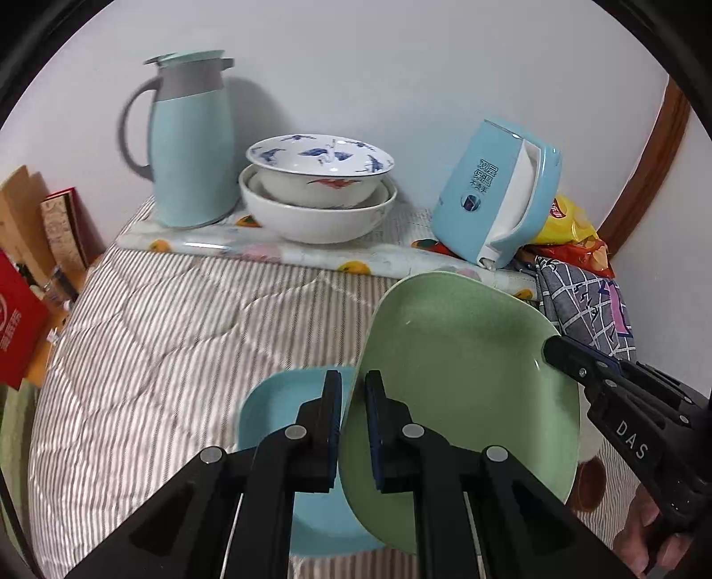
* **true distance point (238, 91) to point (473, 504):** 0.486 meters
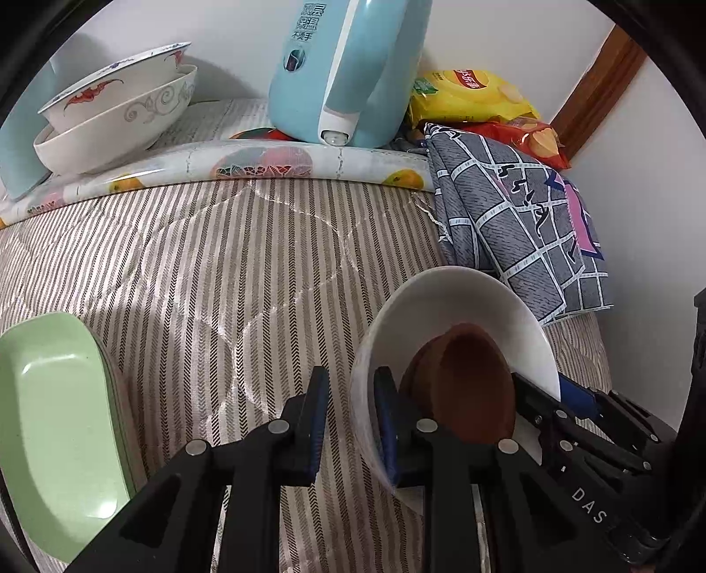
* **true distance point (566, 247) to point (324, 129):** 0.278 meters
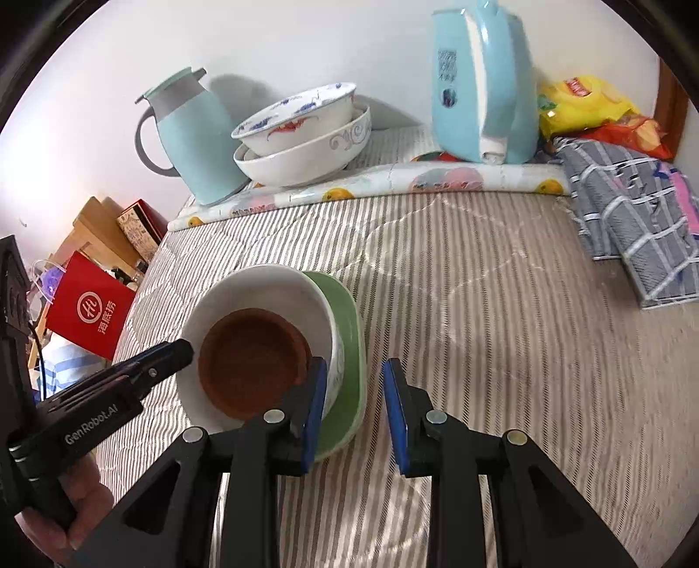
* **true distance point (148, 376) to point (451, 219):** 0.283 meters
